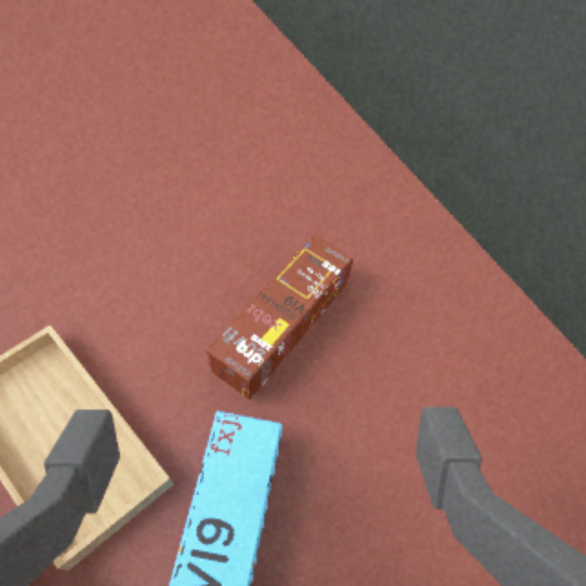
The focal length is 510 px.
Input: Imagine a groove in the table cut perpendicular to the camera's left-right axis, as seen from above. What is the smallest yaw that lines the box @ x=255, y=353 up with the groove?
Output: 31 deg.
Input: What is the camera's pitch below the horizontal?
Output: 57 deg.
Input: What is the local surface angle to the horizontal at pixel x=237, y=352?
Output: 0 deg.
